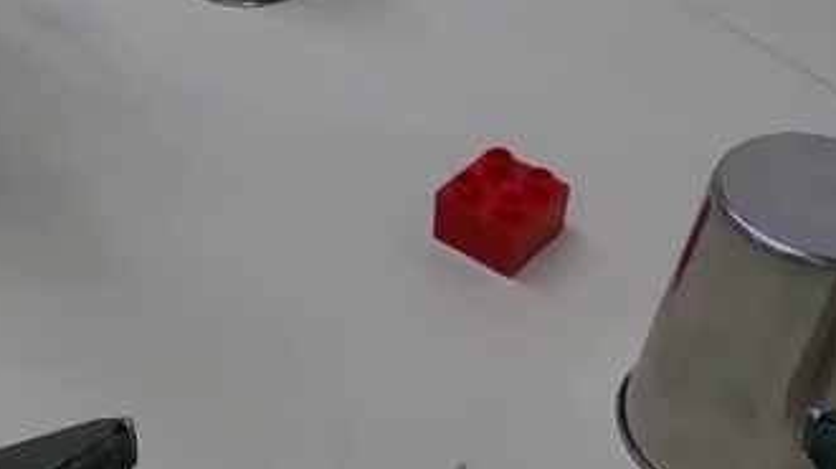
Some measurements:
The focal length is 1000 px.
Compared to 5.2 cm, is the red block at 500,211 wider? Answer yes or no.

No.

